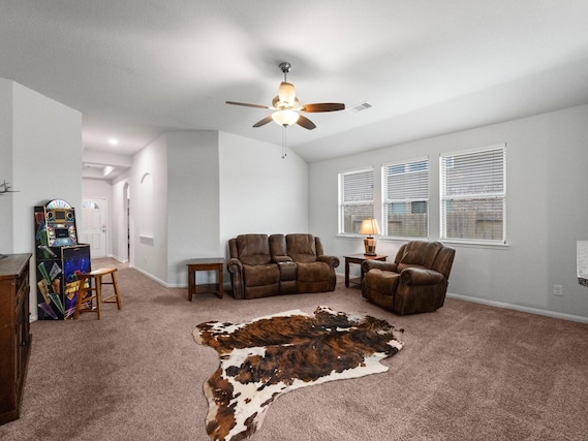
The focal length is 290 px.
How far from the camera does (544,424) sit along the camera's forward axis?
1757 millimetres

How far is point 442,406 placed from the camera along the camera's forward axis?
6.33 ft

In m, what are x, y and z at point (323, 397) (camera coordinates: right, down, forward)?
(0.21, 1.23, 2.04)

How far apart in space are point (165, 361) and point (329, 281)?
2898mm

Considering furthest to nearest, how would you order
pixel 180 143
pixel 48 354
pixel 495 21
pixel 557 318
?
pixel 180 143, pixel 557 318, pixel 48 354, pixel 495 21

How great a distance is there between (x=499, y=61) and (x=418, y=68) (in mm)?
757

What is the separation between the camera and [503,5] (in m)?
2.12

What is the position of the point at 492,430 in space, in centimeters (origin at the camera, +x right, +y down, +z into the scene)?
(117, 123, 171)

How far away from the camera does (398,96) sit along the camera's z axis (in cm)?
373

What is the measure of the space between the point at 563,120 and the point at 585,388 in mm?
3061

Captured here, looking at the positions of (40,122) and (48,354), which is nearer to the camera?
(48,354)

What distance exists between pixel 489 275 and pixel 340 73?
3436 millimetres

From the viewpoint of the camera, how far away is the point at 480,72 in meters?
3.10

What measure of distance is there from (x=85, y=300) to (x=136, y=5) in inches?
136

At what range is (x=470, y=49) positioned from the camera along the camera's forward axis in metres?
2.66

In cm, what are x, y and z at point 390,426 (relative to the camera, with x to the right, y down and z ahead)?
(58, 123, 175)

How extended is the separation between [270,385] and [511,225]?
3.79 meters

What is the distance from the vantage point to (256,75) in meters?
3.21

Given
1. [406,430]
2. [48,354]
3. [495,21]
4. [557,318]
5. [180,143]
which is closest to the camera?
[406,430]

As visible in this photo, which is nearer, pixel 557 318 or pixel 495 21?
pixel 495 21

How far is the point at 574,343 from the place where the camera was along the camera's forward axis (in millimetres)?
2846

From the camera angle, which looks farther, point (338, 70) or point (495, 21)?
point (338, 70)

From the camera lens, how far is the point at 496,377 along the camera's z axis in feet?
7.44
